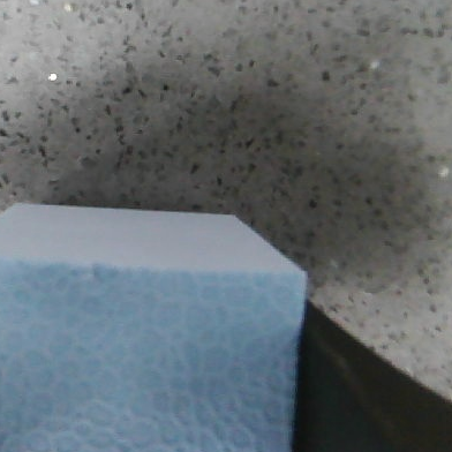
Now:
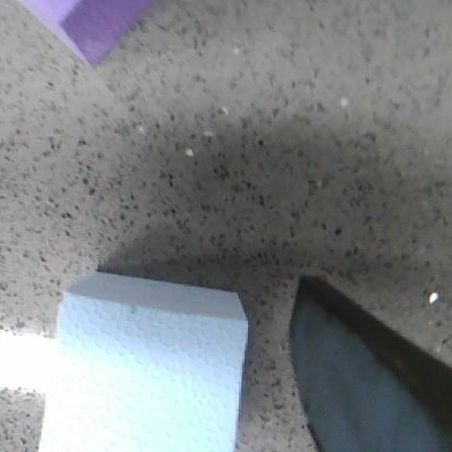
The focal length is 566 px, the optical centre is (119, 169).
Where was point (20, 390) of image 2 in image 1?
out of view
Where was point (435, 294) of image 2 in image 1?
out of view
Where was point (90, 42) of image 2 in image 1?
out of view
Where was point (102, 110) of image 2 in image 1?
out of view
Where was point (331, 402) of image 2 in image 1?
on the gripper
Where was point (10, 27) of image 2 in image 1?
out of view
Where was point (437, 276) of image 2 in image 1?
out of view
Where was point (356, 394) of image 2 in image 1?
on the gripper
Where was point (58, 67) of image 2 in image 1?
out of view
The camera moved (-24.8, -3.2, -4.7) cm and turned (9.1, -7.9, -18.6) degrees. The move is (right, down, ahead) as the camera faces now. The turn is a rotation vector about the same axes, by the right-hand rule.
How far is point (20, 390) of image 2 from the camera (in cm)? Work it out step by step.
Same point in image 1: out of view, so can't triangulate
Depth by eye: about 23.9 cm
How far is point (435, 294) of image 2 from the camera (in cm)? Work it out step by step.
Same point in image 1: out of view, so can't triangulate
Depth by eye: about 22.2 cm
